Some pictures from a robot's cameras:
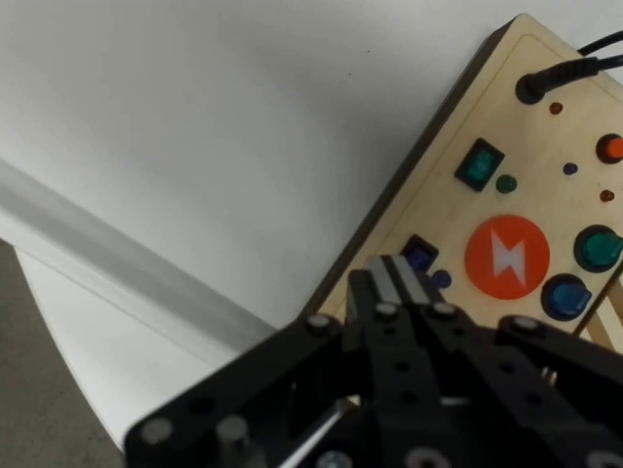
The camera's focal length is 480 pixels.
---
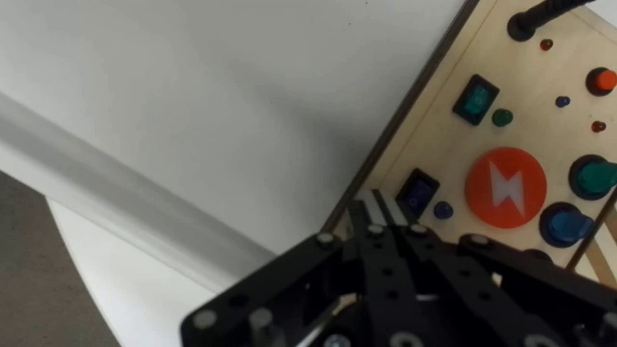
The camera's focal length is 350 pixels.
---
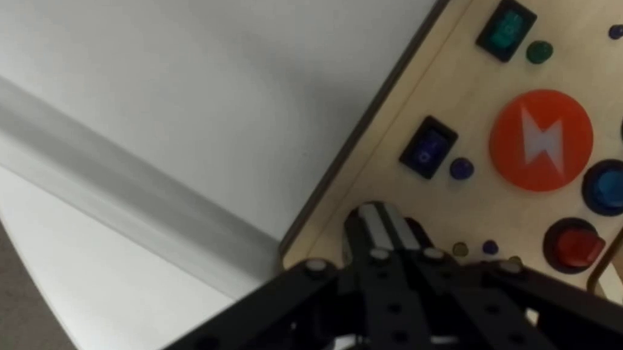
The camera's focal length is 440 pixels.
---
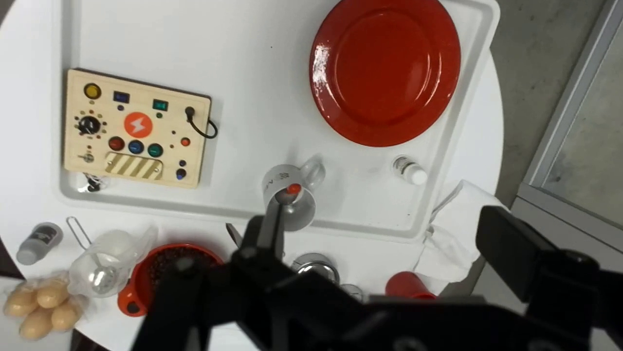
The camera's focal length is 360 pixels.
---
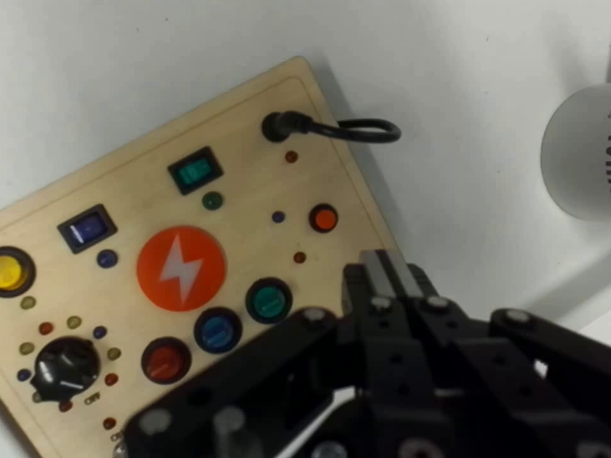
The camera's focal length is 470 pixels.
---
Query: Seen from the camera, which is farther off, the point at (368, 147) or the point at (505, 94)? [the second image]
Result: point at (368, 147)
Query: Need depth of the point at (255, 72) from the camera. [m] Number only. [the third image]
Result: 0.197
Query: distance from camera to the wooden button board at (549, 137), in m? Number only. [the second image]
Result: 0.173
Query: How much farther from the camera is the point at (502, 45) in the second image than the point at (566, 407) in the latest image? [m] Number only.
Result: 0.085
